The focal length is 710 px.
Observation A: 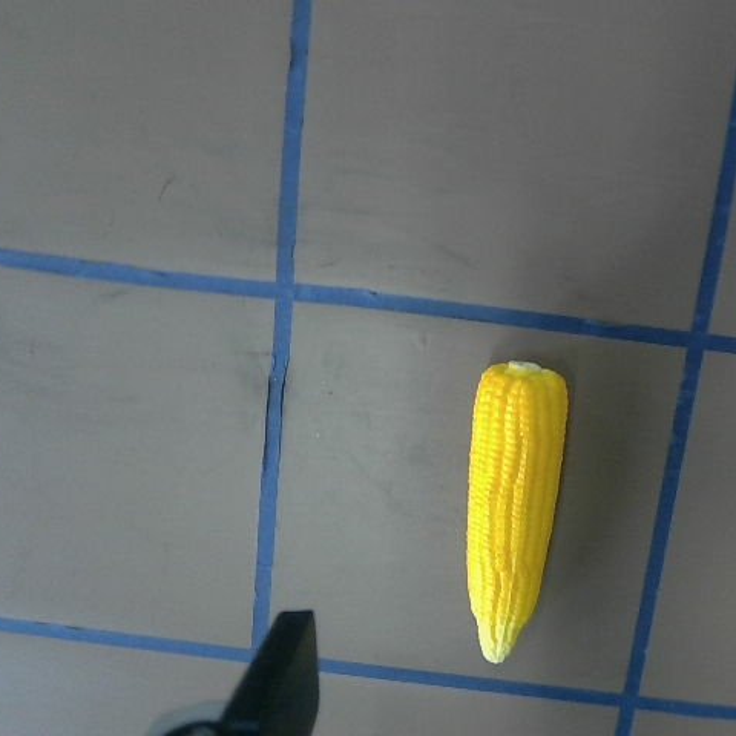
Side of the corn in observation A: right.
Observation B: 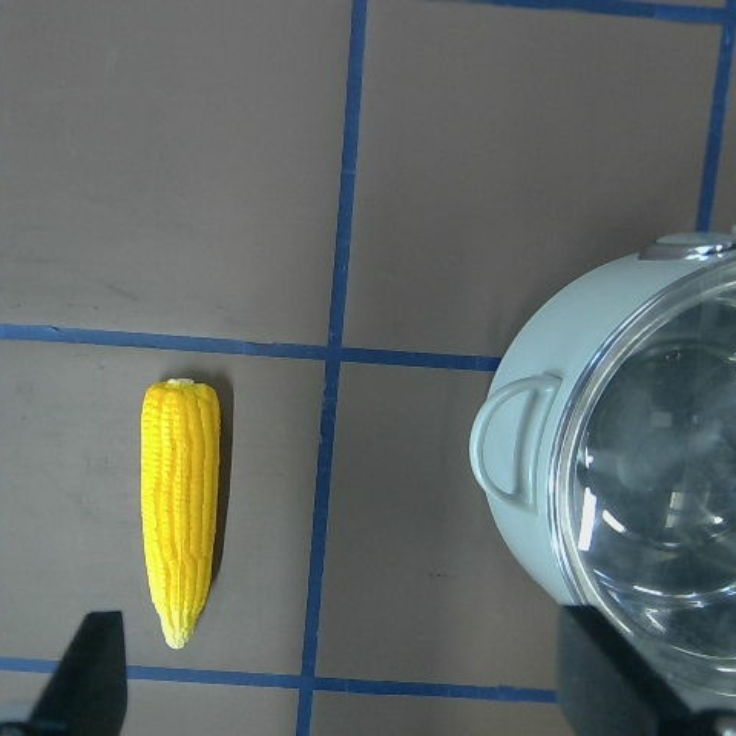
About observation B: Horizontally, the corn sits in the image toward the left.
